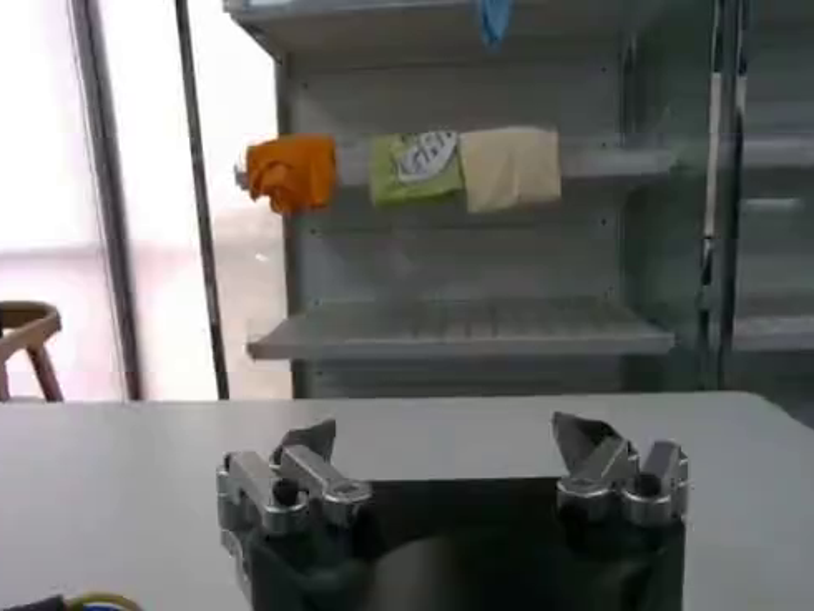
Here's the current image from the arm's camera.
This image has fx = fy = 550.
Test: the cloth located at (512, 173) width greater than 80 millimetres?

Yes.

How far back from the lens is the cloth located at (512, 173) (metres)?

Roughly 1.08 metres from the viewpoint.

